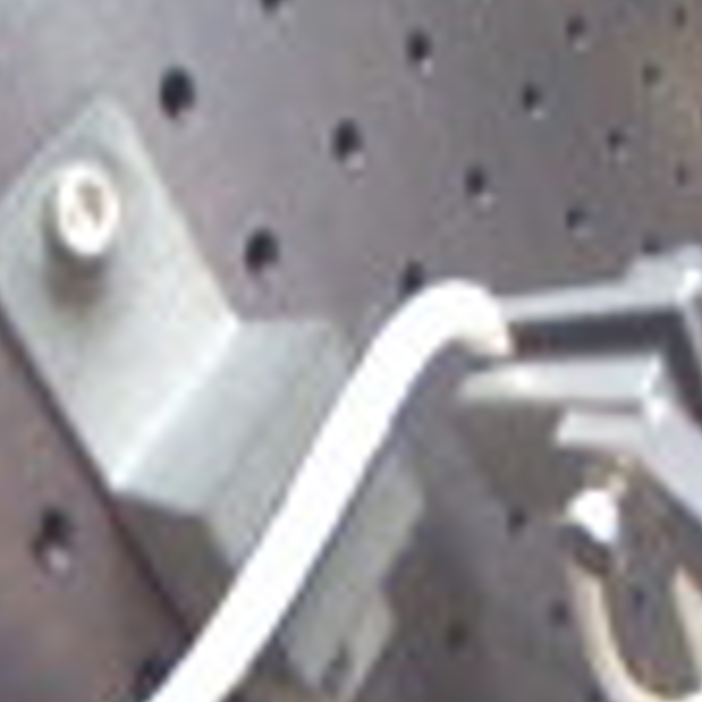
Which of the metal clip at (198, 393) and the surface at (334, 156) is at the greater distance from the camera?
The surface at (334, 156)

Which of the surface at (274, 308) and the surface at (198, 444) is at the greater distance from the camera?
The surface at (274, 308)

Which of the surface at (334, 114) and the surface at (97, 334) is at the greater distance from the camera?
The surface at (334, 114)

Let me know whether the surface at (401, 503) is farther from the camera than 10cm. (Y/N)
Y

How far is the surface at (334, 114) to the metal clip at (198, 393)? Roughly is fine.
5cm

Could you estimate how far the surface at (249, 181) is from the camera? Roughly is fine.
14cm

